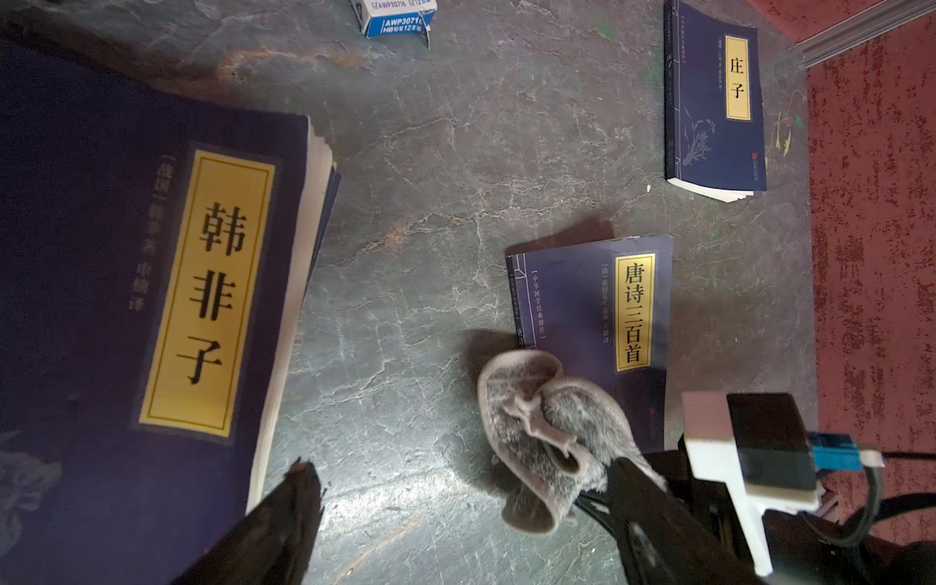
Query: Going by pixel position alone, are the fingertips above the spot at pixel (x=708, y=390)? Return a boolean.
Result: False.
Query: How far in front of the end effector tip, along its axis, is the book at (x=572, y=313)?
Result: 17 centimeters ahead.
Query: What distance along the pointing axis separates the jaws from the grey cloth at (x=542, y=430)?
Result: The grey cloth at (x=542, y=430) is 8 centimeters ahead.
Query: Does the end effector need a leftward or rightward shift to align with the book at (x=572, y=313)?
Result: Right, judging by the image.
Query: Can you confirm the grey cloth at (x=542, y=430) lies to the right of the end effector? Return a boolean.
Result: true
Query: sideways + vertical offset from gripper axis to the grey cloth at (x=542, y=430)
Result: Shift 5 centimeters to the right and 7 centimeters down.
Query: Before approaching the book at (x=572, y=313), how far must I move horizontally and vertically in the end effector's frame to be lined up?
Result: In the end effector's frame, pointing the fingers straight at the book at (x=572, y=313) calls for a shift of 9 centimeters to the right and 5 centimeters down.
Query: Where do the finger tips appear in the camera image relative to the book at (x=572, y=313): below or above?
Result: The finger tips appear below the book at (x=572, y=313) in the camera image.
